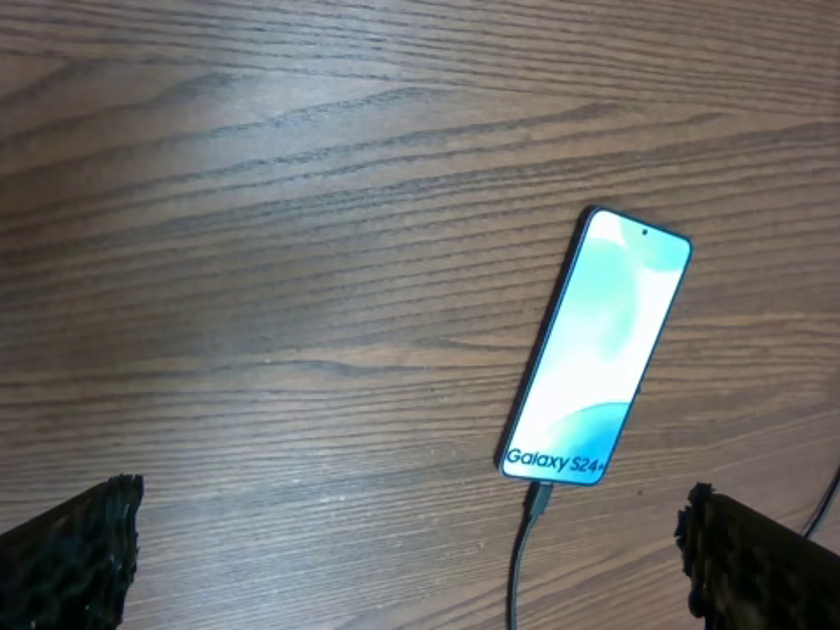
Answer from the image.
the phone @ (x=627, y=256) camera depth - 30.8 centimeters
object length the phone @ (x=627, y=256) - 15.5 centimeters
